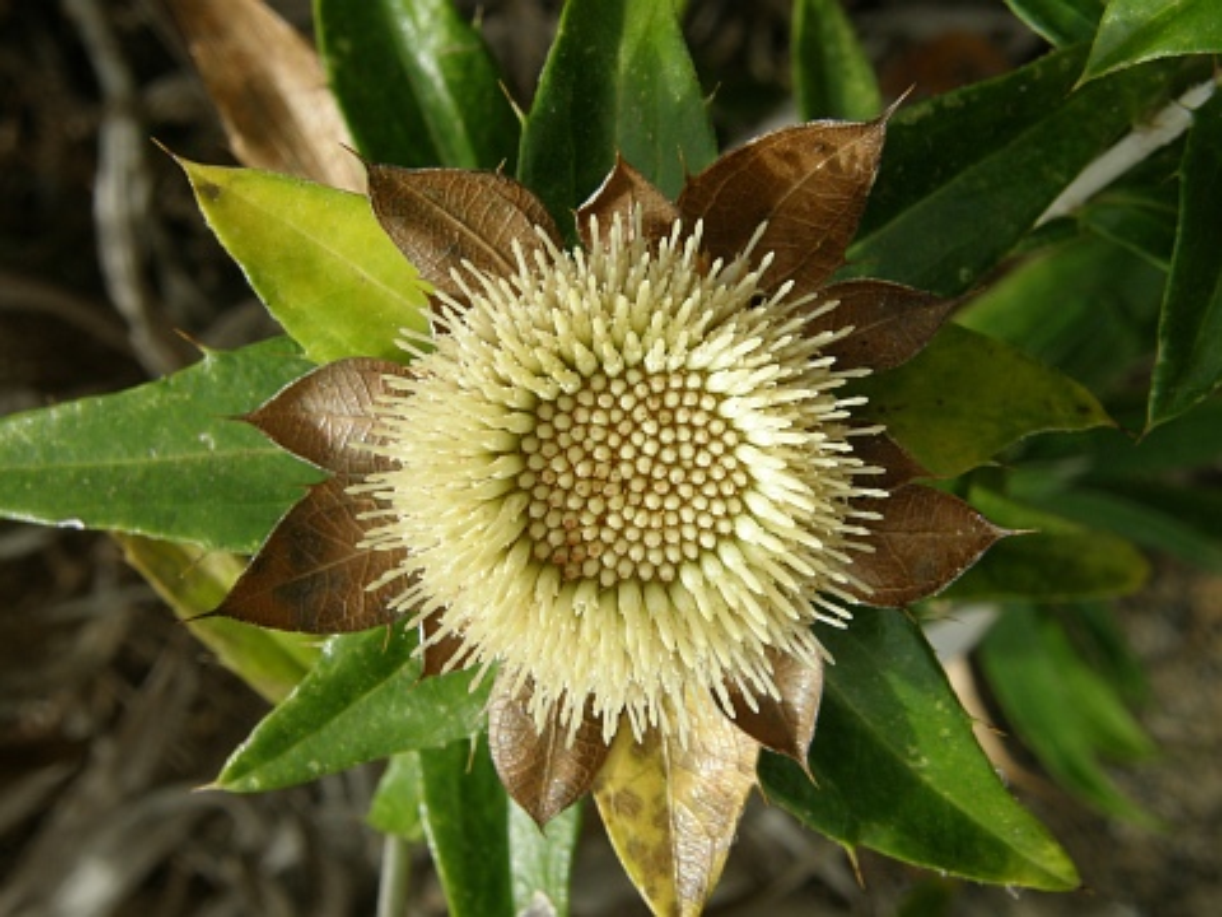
Input: How far do you reckon the green leaf at (991, 166) is from the spot at (1029, 143), in cm?
Output: Approximately 0.3 cm.
Input: Let me know the depth of the green leaf at (991, 166). [cm]
Output: It's about 12.9 cm away.
Input: What depth would a depth sensor at the camera report for the central floret at (625, 477), in cm?
Output: Close to 11.8 cm.
Input: From the camera, how far is the spot at (1029, 143), in cm?
Output: I'd estimate 12.8 cm.
